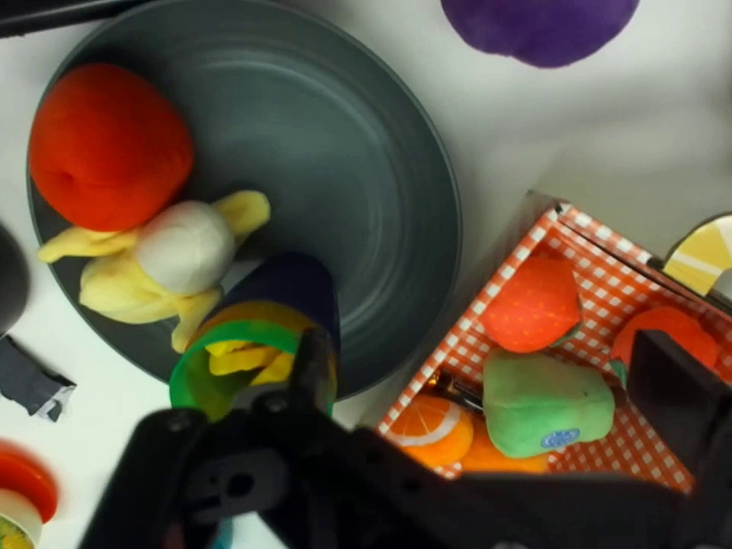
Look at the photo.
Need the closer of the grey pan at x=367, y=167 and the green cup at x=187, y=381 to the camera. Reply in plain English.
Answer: In the comparison between the grey pan at x=367, y=167 and the green cup at x=187, y=381, the closer to the camera is the green cup.
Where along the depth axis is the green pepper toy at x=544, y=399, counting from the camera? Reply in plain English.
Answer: The distance between the camera and the green pepper toy at x=544, y=399 comes out to 318mm.
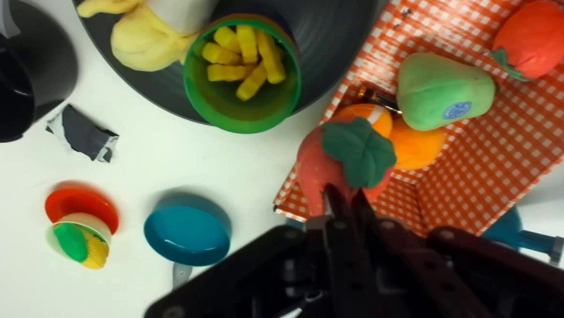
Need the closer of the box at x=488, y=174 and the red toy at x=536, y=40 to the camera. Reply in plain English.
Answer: In the comparison between the box at x=488, y=174 and the red toy at x=536, y=40, the closer to the camera is the red toy.
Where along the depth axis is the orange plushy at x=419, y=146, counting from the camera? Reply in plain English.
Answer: The distance between the camera and the orange plushy at x=419, y=146 comes out to 333mm.
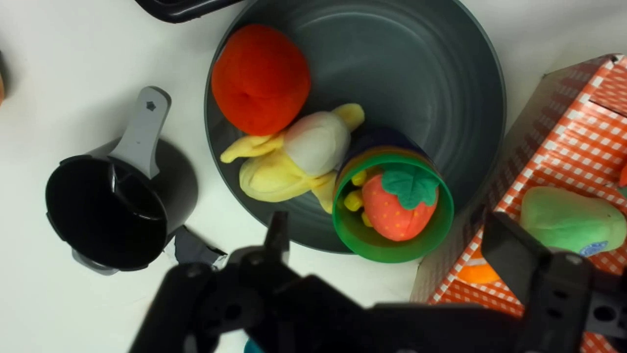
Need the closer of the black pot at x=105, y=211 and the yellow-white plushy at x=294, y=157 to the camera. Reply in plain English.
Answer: In the comparison between the black pot at x=105, y=211 and the yellow-white plushy at x=294, y=157, the closer to the camera is the yellow-white plushy.
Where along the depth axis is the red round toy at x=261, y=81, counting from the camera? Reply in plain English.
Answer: The distance between the camera and the red round toy at x=261, y=81 comes out to 252mm.
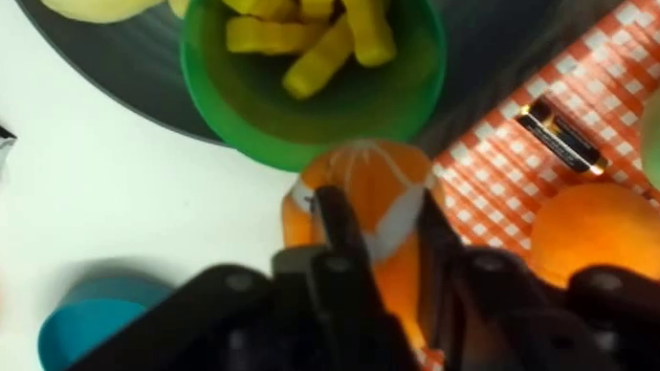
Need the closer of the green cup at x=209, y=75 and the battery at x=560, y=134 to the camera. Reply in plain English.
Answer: In the comparison between the green cup at x=209, y=75 and the battery at x=560, y=134, the closer to the camera is the green cup.
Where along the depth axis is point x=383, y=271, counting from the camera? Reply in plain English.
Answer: The distance between the camera and point x=383, y=271 comes out to 152mm.
